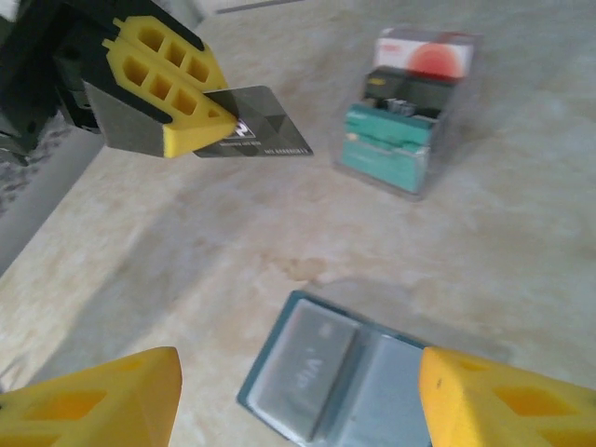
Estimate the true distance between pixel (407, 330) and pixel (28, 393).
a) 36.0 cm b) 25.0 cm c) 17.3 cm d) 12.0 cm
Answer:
b)
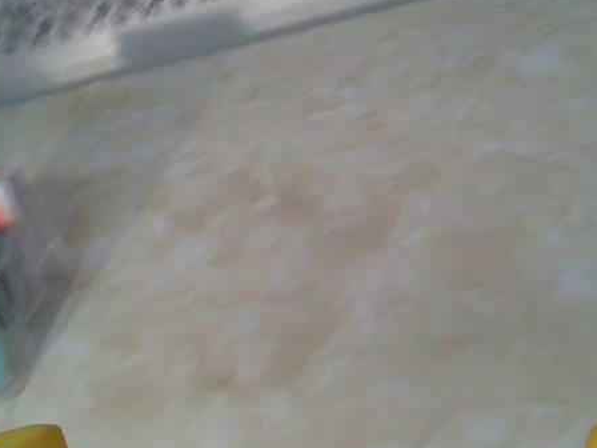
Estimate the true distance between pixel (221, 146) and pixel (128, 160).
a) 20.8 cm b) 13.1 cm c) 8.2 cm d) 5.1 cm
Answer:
c)
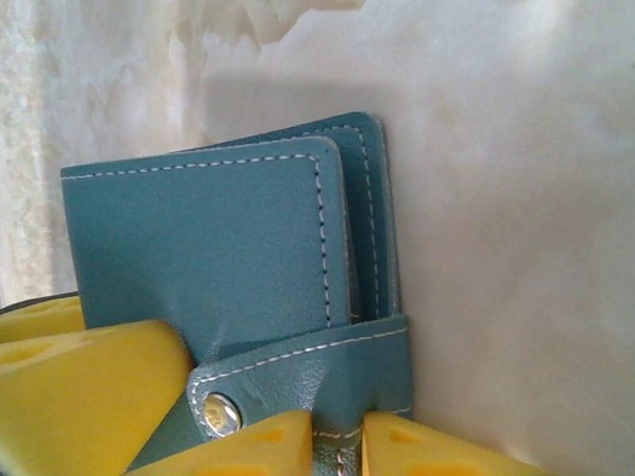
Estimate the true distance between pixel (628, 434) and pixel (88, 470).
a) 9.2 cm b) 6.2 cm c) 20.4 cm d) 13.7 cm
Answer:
a)
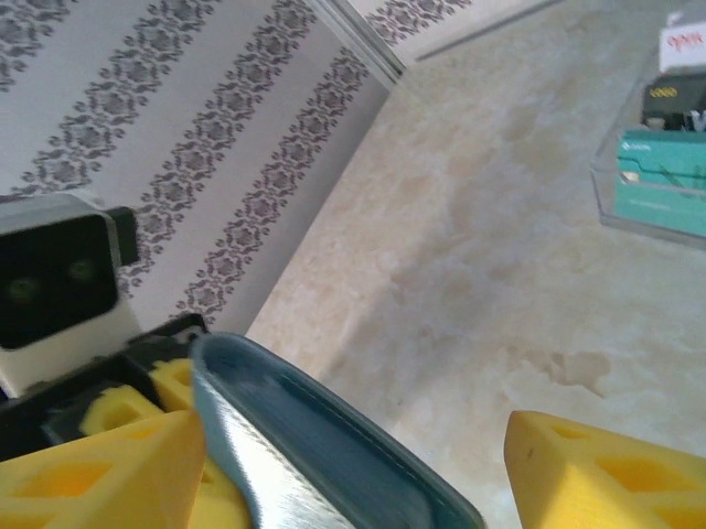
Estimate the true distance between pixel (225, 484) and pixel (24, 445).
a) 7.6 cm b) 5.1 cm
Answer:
a)
